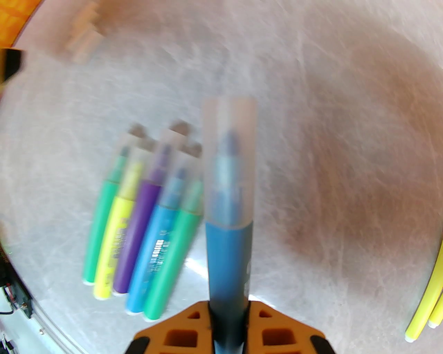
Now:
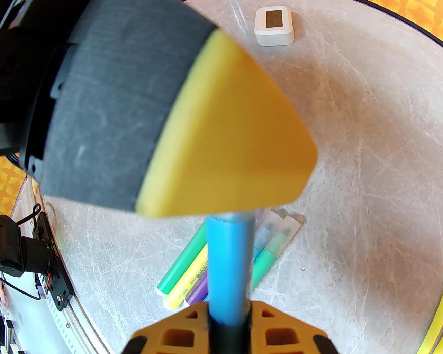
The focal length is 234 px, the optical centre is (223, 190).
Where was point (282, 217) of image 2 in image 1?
[195, 156]
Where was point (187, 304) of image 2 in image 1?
[117, 293]
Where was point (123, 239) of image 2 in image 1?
[44, 226]
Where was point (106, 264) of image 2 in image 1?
[40, 258]
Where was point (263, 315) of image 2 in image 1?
on the gripper
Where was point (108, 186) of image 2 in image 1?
moved
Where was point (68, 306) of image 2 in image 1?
[33, 312]
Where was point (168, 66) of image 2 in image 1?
out of view
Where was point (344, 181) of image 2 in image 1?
[283, 90]
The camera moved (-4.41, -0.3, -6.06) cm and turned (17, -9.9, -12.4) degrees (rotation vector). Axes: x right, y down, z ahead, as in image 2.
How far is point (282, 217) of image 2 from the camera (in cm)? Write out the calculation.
In image 1: (195, 156)
Lens distortion: small
Without the rotation = (195, 156) rotated by (-17, 9.9, 12.4) degrees = (236, 225)
Disparity in x = 236 - 282 = -46 px
Pixels from centre = 236 - 223 = 13 px
Depth = (focal length * move right - pixels from centre * move ahead) / disparity = (234 * (-4.41) - 13 * (-6.06)) / (-46) = (-1031.94 - (-78.78)) / (-46) = -953.16 / (-46) = 20.7 cm
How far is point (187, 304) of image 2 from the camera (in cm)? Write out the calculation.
In image 1: (117, 293)
Lens distortion: too large to triangulate
Depth ≈ 20.2 cm
